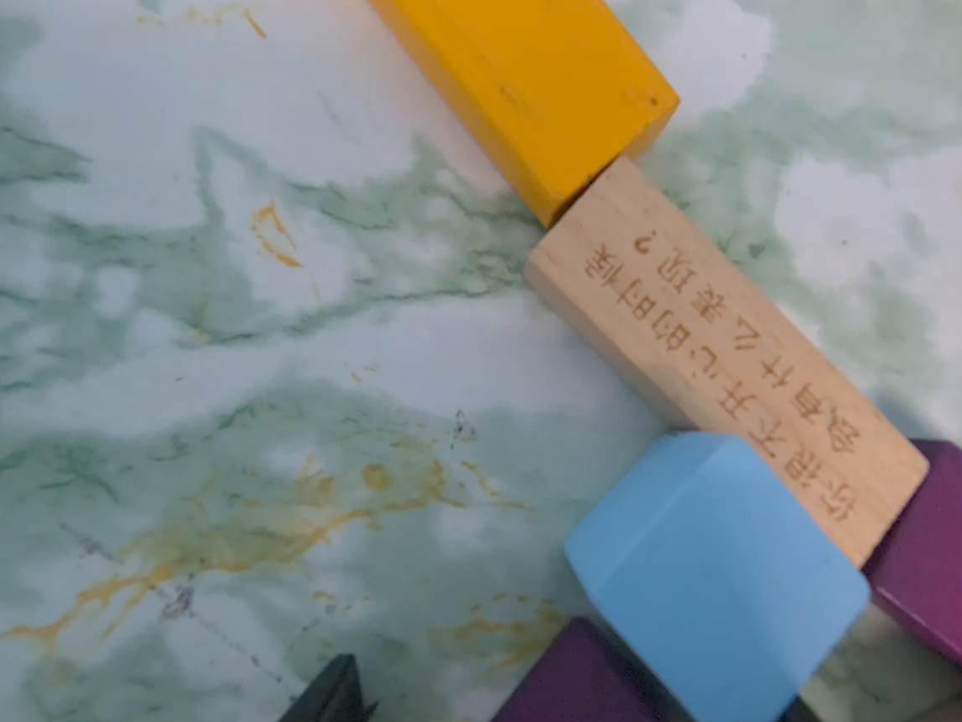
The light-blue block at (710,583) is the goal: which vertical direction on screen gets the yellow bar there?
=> down
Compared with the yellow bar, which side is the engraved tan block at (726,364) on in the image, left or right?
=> right
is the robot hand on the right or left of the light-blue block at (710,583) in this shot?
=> left
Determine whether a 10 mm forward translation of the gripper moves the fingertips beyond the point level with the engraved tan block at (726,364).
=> No
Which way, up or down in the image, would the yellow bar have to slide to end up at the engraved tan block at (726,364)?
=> down
